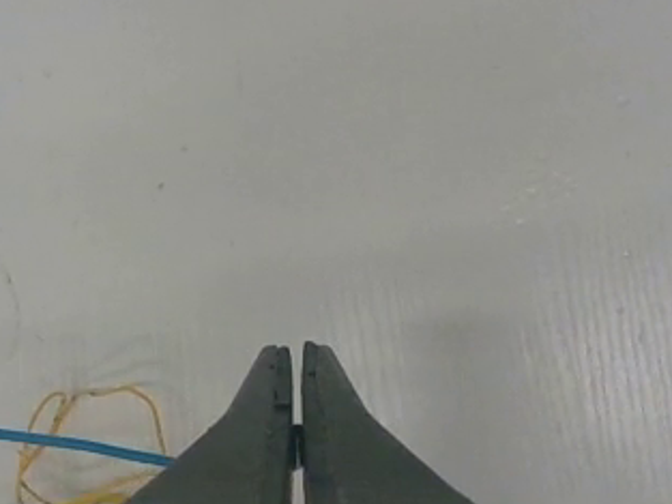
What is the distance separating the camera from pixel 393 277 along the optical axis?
291 millimetres

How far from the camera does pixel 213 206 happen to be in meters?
0.305

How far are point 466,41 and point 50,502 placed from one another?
224mm

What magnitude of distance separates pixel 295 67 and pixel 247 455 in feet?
0.756

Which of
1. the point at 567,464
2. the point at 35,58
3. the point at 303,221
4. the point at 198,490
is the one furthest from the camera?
the point at 35,58

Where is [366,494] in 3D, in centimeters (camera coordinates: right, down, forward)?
(0.3, 2.4, 8.2)

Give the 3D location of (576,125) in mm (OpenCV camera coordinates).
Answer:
(81, -43, 286)

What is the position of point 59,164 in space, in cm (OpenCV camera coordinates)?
(-10.7, -3.4, 31.9)

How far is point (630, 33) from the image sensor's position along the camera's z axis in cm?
28.6

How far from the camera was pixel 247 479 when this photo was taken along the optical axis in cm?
8.7

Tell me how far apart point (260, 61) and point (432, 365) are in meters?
0.127

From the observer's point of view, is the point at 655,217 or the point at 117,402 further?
the point at 117,402

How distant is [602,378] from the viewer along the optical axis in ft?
0.900

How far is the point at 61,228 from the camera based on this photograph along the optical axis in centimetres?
31.5

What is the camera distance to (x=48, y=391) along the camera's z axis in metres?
0.308

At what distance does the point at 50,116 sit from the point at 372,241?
13.6cm

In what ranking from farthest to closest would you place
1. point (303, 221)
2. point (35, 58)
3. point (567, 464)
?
point (35, 58)
point (303, 221)
point (567, 464)

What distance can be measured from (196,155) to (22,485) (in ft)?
0.456

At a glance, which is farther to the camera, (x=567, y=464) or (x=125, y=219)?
(x=125, y=219)

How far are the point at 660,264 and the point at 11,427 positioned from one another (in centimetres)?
23.8

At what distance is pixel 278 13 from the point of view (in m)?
0.310

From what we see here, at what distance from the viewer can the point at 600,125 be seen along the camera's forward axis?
0.284m

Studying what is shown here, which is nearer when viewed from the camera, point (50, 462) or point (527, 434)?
point (527, 434)
